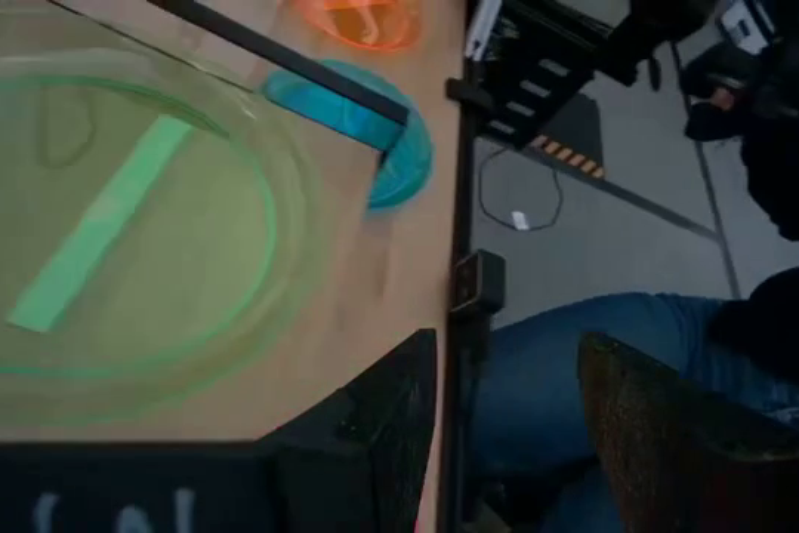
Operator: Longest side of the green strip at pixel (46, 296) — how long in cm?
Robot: 10.2
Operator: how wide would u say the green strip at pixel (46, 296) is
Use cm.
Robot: 1.4
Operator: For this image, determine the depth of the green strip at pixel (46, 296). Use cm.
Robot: 16.2
